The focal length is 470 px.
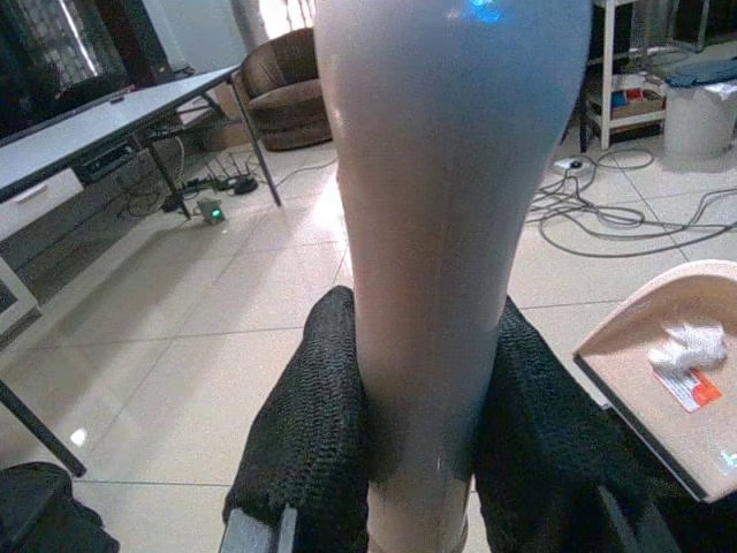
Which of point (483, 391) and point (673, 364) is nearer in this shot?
point (483, 391)

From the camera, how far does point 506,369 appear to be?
0.065m

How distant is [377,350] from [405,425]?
13 mm

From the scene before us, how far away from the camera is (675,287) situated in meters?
0.583

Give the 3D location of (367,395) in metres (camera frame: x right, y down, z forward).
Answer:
(-0.001, 0.016, 0.067)

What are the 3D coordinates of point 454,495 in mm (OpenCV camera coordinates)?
(14, 37, 80)

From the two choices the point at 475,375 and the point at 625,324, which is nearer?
the point at 475,375

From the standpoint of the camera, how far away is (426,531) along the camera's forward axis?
81 millimetres

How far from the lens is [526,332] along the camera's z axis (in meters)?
0.076

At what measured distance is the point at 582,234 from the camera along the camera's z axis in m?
1.452

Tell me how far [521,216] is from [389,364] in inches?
1.03

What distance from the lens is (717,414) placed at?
1.876 feet

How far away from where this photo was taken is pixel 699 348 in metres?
0.588

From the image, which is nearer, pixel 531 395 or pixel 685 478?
pixel 531 395

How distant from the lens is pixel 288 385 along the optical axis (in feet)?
0.222

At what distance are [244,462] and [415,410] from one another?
0.078 ft

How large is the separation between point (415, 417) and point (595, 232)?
5.073 ft

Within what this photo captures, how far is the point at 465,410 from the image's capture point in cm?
6.8

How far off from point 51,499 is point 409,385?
1060mm

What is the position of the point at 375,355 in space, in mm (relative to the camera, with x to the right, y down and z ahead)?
(0, 10, 63)

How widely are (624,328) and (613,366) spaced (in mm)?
55
